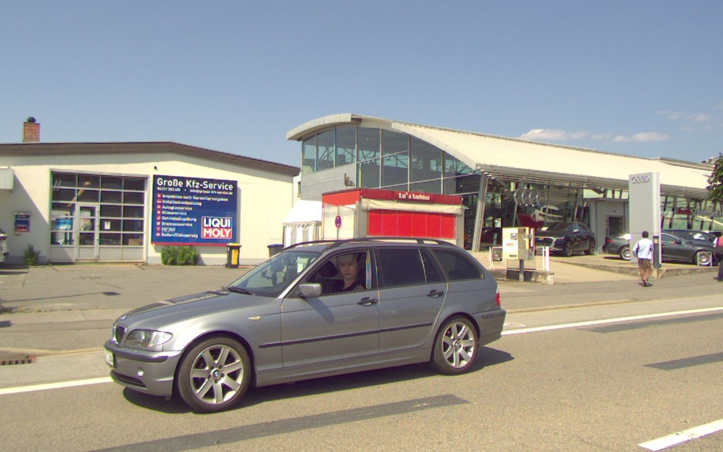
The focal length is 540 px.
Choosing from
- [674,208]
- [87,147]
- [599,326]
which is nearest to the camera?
[599,326]

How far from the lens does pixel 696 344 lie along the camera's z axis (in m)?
7.82

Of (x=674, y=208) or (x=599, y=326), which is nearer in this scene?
(x=599, y=326)

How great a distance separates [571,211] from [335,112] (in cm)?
1691

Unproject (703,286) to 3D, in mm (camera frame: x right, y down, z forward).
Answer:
(10502, 1777, 17914)

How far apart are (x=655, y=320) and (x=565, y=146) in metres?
35.2

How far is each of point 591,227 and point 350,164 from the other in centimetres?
1620

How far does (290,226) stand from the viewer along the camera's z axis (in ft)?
72.9

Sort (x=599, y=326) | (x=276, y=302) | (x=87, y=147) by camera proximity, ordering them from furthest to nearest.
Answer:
(x=87, y=147) → (x=599, y=326) → (x=276, y=302)

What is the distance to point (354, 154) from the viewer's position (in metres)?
38.9

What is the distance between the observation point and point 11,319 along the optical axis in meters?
8.74

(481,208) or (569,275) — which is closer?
(569,275)

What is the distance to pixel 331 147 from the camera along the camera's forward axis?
41.3m

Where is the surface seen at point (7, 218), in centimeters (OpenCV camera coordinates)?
(-1425, -27, 2025)

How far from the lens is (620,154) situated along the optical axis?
46.2m

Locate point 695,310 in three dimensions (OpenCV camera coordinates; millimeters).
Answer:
(6534, 1606, 11410)

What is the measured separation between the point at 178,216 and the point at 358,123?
1782 cm

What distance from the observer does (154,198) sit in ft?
76.4

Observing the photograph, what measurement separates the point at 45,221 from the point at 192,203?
620 cm

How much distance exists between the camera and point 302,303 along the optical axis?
4980mm

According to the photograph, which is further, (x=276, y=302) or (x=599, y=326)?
(x=599, y=326)

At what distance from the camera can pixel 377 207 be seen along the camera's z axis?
17257mm

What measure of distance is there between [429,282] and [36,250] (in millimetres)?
20299
